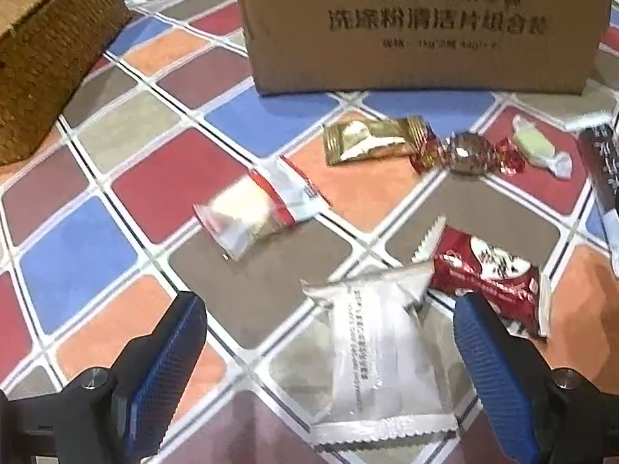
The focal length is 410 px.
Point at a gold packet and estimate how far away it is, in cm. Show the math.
Position in the image: (347, 139)
Edge pixels: (324, 145), (426, 130)
Apparent size = sqrt((426 - 324)^2 + (145 - 130)^2) = 103 px
Actual size ≈ 5.8 cm
Depth = focal length * actual size / apparent size = 410 * 5.8 / 103 = 23.1 cm
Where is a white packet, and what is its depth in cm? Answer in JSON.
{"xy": [387, 394], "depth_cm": 12.2}
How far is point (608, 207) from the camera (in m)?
0.176
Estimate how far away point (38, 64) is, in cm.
25.5
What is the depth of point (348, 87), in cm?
25.8
